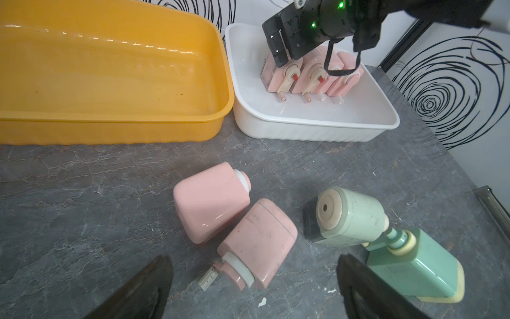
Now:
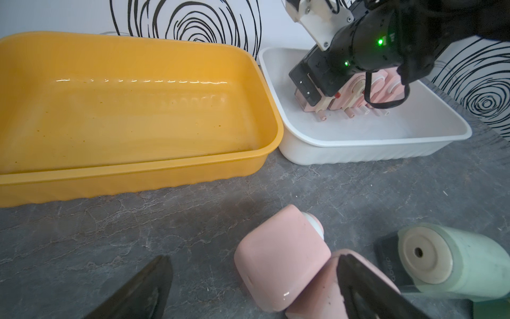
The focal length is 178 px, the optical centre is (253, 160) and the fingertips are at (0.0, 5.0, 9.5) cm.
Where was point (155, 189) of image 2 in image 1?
[110, 144]
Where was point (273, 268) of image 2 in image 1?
[198, 206]
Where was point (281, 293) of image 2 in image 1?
[200, 223]
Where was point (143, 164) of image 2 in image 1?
[92, 115]
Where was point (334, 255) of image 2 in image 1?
[252, 203]
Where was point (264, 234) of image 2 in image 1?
[196, 181]
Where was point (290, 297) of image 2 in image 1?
[207, 227]
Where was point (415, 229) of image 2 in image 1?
[326, 191]
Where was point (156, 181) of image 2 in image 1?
[110, 135]
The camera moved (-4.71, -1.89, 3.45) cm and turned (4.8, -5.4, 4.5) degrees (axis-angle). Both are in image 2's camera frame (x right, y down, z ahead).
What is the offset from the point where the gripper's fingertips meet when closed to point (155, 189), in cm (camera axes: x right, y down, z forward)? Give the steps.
Same point in image 1: (110, 144)
Lens distortion: small, but non-square pixels can throw off triangulation
Depth: about 22.1 cm
Right of the camera: about -12.1 cm
Down from the camera: about 3.3 cm
From the fingertips = (right, down, depth) - fingertips = (-12.1, 3.3, 22.1) - (0.0, 5.0, 9.5) = (-12.1, -1.7, 12.6) cm
Is that point where the fingertips would close? no
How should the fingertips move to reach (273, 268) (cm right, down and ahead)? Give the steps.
Same point in image 1: (198, 206)
Lens distortion: small
Corrected for the turn = (198, 206) rotated by (-4.8, 5.4, -4.5) degrees = (219, 225)
Shift in x = 219 - 273 = -54 px
Pixels from centre = 219 - 253 = -34 px
Depth = (focal length * move right - pixels from centre * move ahead) / shift = (178 * (-4.71) - (-34) * 3.45) / (-54) = (-838.38 - (-117.3)) / (-54) = -721.08 / (-54) = 13.4 cm
Right of the camera: about 1.5 cm
Down from the camera: about 7.6 cm
From the fingertips = (right, down, depth) - fingertips = (1.5, 7.6, 13.4) - (0.0, 5.0, 9.5) = (1.5, 2.6, 3.9) cm
Is that point where the fingertips would close? no
